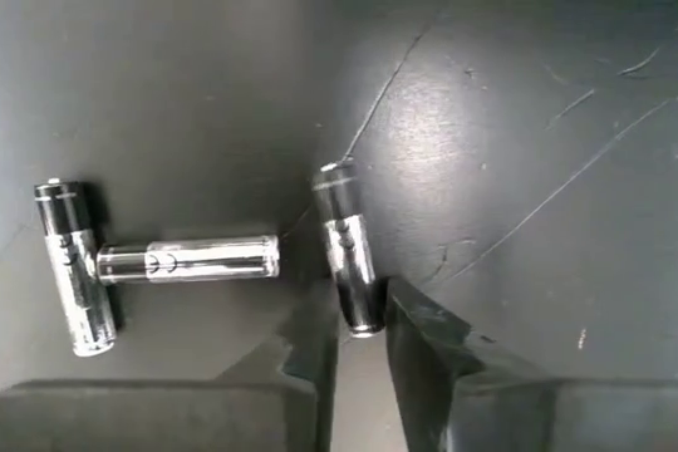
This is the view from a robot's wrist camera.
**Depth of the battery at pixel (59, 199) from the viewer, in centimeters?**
I'd say 10 centimeters.

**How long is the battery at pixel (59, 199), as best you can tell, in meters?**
Around 0.04 meters long.

